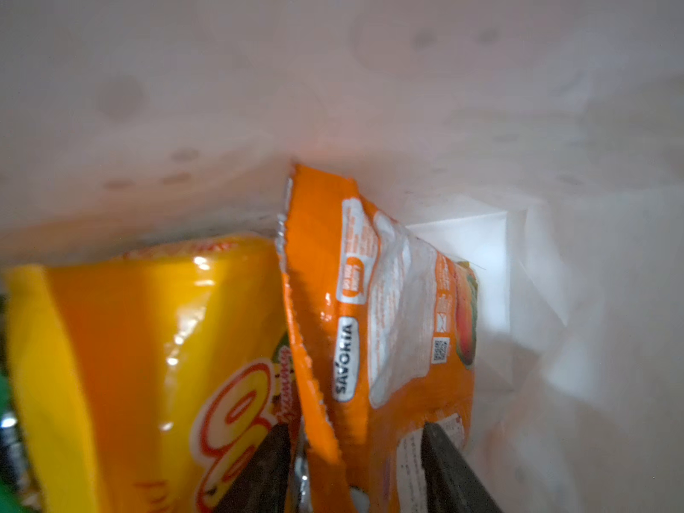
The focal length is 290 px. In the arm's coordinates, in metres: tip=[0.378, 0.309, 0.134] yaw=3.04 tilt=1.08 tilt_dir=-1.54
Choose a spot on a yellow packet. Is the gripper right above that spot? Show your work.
Yellow packet: pixel (136, 355)
Going straight down, the gripper lands at: (350, 440)
Offset right in the picture ≈ -0.039 m
Offset up in the picture ≈ 0.013 m
Picture right, in the arm's axes = (cos(yaw), sin(yaw)) = (cos(3.04), sin(3.04)) = (-0.995, 0.101)
Picture up, in the arm's axes = (-sin(yaw), cos(yaw)) = (-0.101, -0.995)
Move = offset right × picture right + offset up × picture up = -0.039 × (-0.995, 0.101) + 0.013 × (-0.101, -0.995) = (0.037, -0.017) m
Goal = tip + move = (0.378, 0.309) + (0.037, -0.017) = (0.415, 0.292) m
Distance to move = √(0.037² + (-0.017)²) = 0.041 m
Lined up (within 0.02 m)? 0.041 ≥ 0.02, so no
